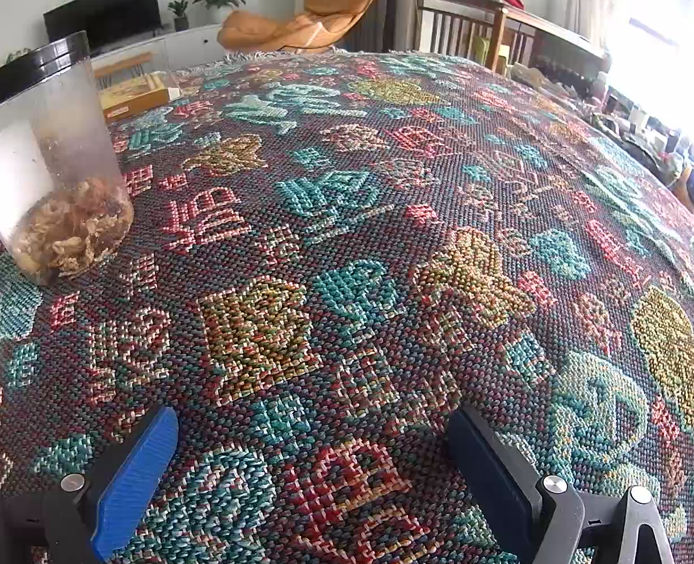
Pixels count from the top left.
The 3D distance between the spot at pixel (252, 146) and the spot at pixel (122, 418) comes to 7.9 inches.
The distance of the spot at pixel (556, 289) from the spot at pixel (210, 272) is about 6.8 inches.
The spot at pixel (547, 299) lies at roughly 6.1 inches from the camera.
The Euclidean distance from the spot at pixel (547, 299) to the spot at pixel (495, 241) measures 1.7 inches.
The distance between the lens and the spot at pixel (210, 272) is 5.9 inches.
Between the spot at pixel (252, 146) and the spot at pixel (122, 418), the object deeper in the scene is the spot at pixel (252, 146).
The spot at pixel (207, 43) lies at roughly 80.1 inches from the camera.
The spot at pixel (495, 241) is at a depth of 7.1 inches.
